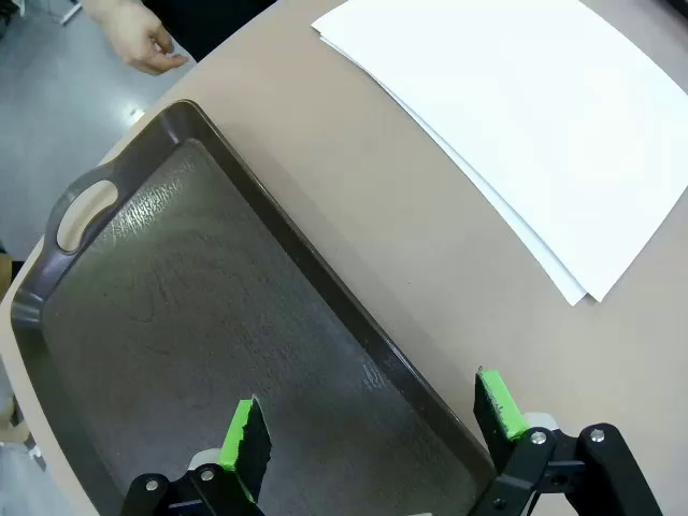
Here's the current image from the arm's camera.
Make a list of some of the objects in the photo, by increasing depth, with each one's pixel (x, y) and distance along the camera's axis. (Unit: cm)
white paper sheet: [572, 291], 22.4 cm
white paper sheet: [574, 128], 23.8 cm
dark brown serving tray: [167, 288], 26.8 cm

